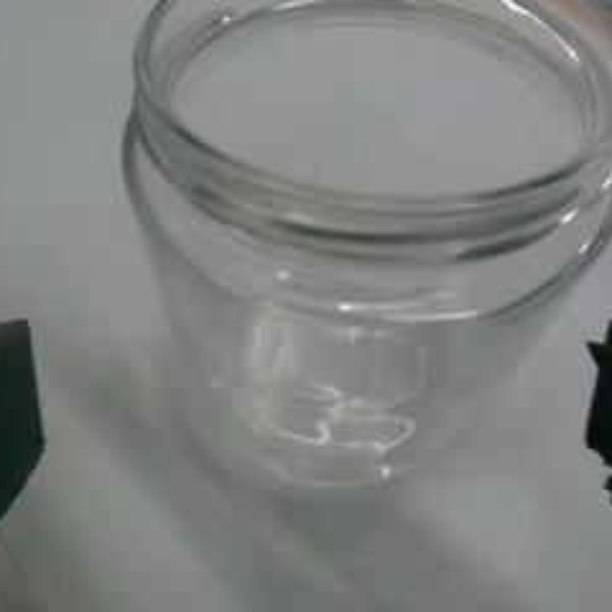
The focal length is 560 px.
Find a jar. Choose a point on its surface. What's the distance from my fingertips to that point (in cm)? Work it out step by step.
Where the fingertips would meet: at (305, 337), depth ≈ 11.2 cm
Jar: at (376, 141), depth ≈ 23.2 cm
Ahead = object depth - fingertip depth = 23.2 - 11.2 = 12.0 cm
Right of the fingertips ≈ 3.9 cm
Down from the fingertips ≈ -7.5 cm
Distance = √(ahead² + right² + down²) = √(12.0² + 3.9² + (-7.5)²) = 14.7 cm
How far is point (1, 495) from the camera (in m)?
0.075
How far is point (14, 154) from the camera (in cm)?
23.4
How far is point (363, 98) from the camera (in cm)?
24.9
